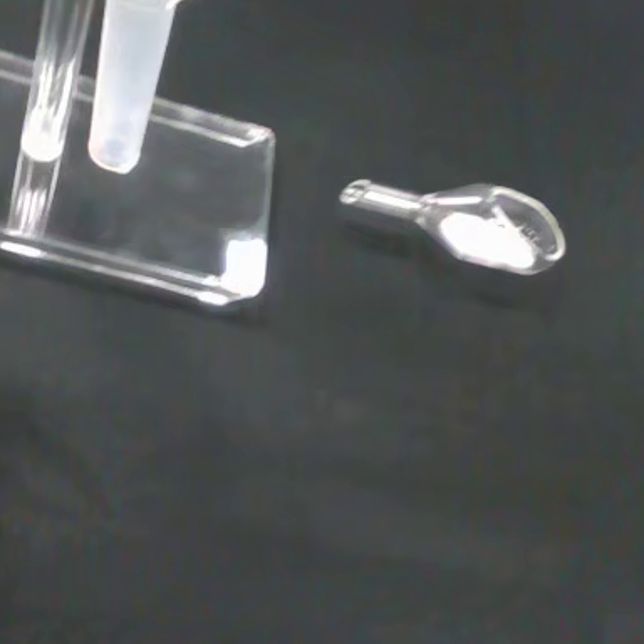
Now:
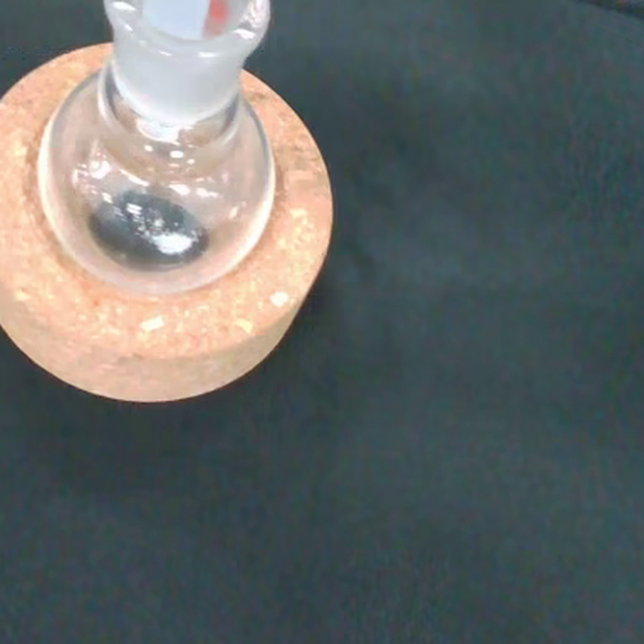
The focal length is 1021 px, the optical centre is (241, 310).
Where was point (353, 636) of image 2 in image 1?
out of view
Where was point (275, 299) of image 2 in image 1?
out of view
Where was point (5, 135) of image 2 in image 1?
out of view
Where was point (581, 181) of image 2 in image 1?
[169, 454]
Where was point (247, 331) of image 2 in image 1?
out of view
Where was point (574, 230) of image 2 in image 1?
[161, 493]
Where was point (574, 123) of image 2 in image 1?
[169, 407]
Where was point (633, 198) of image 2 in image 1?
[208, 464]
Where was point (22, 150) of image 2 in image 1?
out of view
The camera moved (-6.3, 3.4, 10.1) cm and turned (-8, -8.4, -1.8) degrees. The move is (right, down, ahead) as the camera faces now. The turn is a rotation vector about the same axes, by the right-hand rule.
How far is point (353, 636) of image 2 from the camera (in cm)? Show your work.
Match in image 1: out of view, so can't triangulate
Depth by eye ≈ 21.6 cm
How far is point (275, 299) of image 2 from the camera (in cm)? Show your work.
Match in image 1: out of view, so can't triangulate
Depth by eye ≈ 21.4 cm
